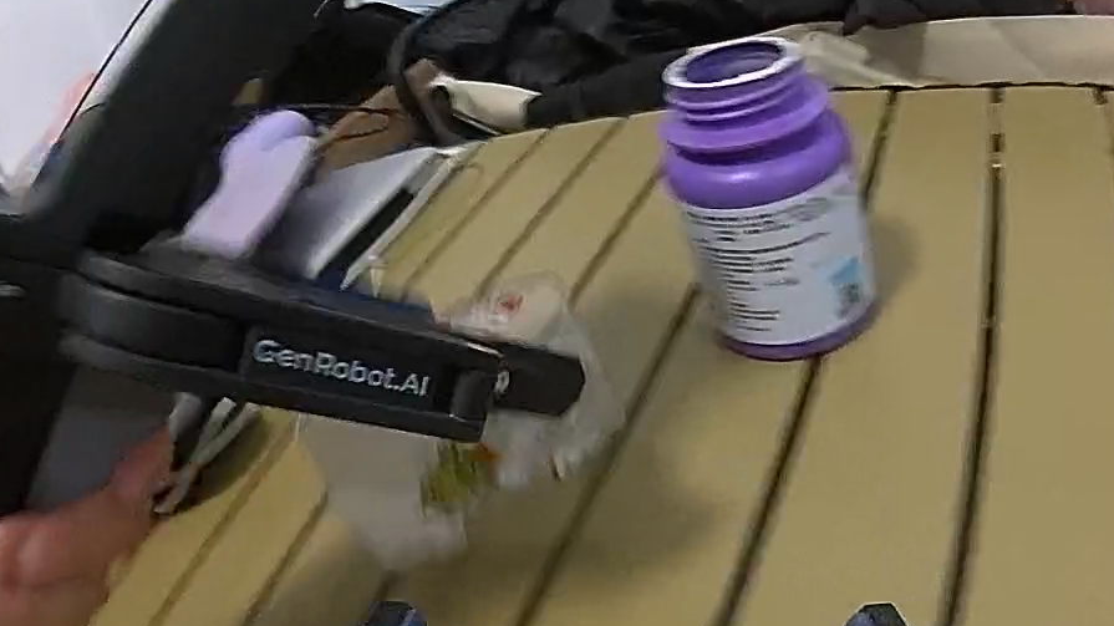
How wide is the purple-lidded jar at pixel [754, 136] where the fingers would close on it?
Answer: 5.6 cm.
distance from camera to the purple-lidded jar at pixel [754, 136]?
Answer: 21.3 cm.
